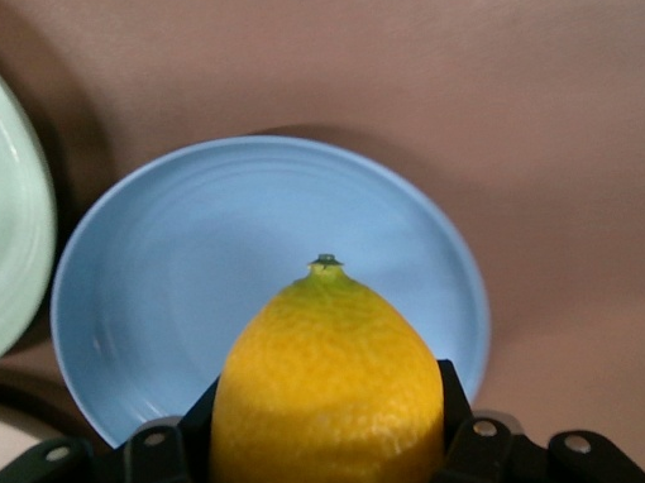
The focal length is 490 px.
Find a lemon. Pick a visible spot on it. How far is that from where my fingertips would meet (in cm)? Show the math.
Where the fingertips would meet: pixel (338, 378), depth ~ 16.4 cm
Lemon: pixel (330, 400), depth ~ 10.5 cm
Forward = object depth - fingertip depth = 10.5 - 16.4 = -5.9 cm
Right of the fingertips ~ 0.2 cm
Down from the fingertips ~ -1.7 cm
Straight-line distance = sqrt(forward**2 + right**2 + down**2) = sqrt((-5.9)**2 + 0.2**2 + (-1.7)**2) = 6.1 cm
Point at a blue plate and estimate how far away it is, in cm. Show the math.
Pixel: (197, 237)
Edge pixels: (53, 308), (470, 251)
Apparent size = sqrt((470 - 53)**2 + (308 - 251)**2) = 421 px
True size ~ 18.6 cm
Depth = focal length * true size / apparent size = 490 * 18.6 / 421 = 21.6 cm
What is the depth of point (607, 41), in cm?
21.5
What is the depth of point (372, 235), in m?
0.23
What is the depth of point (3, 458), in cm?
24.8
